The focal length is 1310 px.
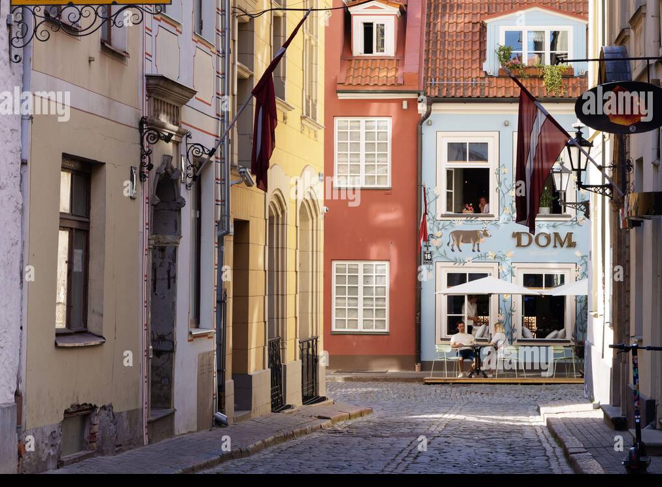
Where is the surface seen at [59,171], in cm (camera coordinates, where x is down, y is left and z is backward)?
(-71, 269, -1291)

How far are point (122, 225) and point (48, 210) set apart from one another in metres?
2.34

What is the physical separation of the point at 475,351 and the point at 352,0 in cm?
1087

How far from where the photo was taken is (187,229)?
58.3 feet

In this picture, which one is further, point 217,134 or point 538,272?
point 538,272

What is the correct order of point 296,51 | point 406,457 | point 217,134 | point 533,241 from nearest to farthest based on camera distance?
1. point 406,457
2. point 217,134
3. point 296,51
4. point 533,241

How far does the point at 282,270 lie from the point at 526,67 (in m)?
15.2

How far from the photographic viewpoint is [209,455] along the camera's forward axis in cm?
1505

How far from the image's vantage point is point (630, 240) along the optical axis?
1915cm

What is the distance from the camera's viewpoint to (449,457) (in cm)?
1581

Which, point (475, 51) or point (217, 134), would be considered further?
point (475, 51)

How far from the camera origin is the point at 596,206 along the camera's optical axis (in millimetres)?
25640

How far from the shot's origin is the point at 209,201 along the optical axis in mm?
19078

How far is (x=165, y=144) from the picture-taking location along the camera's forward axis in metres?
16.8

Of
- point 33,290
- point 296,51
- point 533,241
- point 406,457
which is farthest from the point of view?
point 533,241

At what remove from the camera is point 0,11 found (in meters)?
11.5

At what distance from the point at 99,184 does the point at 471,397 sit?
55.9 feet

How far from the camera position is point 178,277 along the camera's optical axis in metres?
17.1

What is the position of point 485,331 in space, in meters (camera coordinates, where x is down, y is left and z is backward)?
(2.41, -4.20, -35.69)

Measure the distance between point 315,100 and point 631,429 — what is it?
457 inches

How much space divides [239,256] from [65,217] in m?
7.91

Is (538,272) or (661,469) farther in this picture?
(538,272)

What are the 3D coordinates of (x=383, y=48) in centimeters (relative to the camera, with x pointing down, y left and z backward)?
(-562, -152, -3760)
